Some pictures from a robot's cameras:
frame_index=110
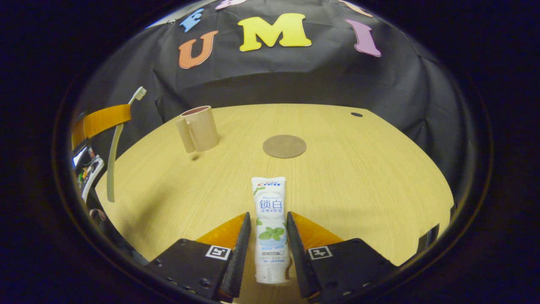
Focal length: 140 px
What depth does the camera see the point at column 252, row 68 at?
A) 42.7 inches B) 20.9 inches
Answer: B
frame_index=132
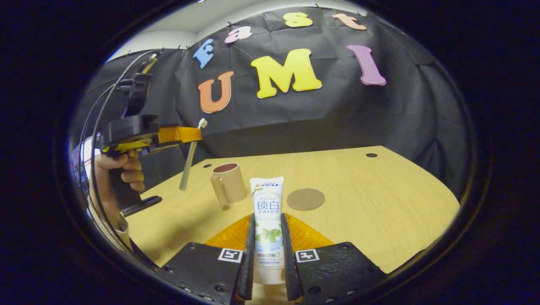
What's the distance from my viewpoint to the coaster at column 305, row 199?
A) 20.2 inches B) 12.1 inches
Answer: B
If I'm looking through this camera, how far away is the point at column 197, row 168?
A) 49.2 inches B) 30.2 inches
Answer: B
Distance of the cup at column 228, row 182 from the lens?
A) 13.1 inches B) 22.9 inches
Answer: A
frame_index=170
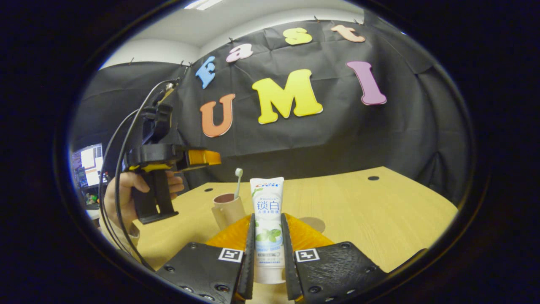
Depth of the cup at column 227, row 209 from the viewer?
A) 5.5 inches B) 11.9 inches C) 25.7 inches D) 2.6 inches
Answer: B
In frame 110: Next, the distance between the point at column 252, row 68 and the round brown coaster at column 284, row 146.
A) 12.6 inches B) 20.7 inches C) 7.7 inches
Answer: B
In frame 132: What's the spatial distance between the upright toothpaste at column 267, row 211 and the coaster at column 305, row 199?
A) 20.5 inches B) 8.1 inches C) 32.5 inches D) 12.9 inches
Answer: B
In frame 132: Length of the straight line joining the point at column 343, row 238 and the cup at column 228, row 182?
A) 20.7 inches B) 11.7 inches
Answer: B
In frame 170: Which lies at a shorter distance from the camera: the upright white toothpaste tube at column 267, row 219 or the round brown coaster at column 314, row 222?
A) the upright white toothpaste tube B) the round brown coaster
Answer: A
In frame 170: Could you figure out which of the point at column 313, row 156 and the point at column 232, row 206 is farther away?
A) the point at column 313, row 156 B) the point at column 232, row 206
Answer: A
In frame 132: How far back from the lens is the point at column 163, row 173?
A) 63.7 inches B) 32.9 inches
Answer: B
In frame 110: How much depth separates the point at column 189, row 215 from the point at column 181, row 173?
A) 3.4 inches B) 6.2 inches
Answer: A
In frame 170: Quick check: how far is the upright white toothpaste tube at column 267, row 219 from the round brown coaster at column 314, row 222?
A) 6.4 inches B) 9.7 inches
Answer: B
